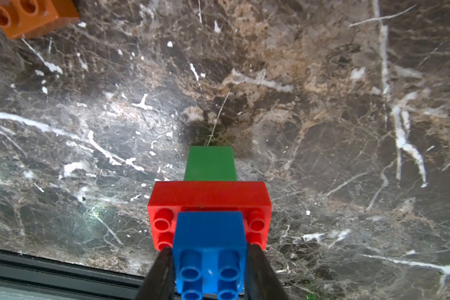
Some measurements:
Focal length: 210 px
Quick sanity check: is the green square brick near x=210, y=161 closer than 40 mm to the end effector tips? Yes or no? No.
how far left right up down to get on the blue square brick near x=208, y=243 Left: 2 mm; up: 12 mm.
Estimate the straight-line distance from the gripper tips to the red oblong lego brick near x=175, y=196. 32 mm.
